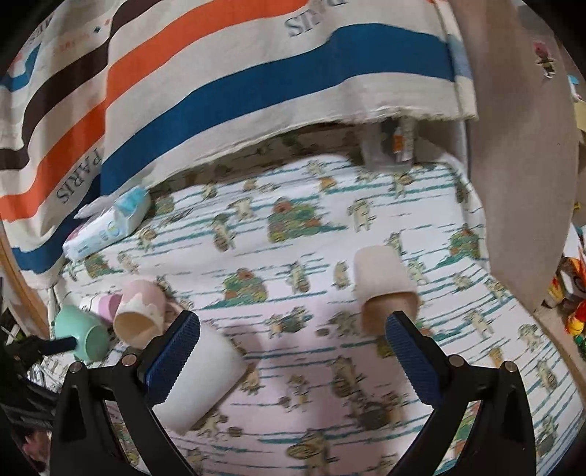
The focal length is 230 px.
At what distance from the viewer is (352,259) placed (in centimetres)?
33.8

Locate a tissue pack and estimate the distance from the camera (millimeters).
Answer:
(106, 227), 273 millimeters

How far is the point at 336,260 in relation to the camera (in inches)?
13.26

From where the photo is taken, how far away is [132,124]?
0.256 m

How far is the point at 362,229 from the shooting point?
31.9cm

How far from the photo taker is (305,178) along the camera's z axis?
32.4cm

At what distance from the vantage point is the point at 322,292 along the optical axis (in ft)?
1.083

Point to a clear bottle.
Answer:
(392, 146)

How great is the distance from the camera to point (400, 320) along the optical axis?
0.094 metres

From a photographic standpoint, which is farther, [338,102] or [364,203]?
[364,203]

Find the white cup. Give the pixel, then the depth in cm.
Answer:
[205,380], 17.6 cm

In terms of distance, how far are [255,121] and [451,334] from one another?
14.66 inches

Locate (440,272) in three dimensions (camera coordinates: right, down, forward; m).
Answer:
(0.236, 0.040, 0.303)

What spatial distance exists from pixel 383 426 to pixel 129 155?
1.676 feet

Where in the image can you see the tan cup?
(384, 285)

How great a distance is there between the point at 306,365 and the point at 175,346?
0.186m

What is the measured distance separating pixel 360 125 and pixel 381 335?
27.3 cm

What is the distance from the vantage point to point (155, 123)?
0.269 metres

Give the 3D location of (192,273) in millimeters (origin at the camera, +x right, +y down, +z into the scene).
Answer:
(-162, 43, 336)

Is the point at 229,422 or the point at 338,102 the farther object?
the point at 338,102

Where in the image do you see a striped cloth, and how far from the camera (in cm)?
(219, 91), 23.8 cm

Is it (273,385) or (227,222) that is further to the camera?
(227,222)
